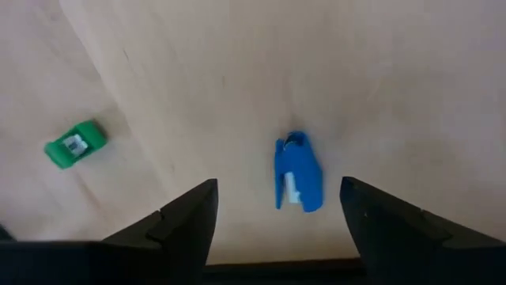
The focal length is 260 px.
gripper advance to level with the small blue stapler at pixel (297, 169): 0.6 inches
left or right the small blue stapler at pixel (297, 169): Right
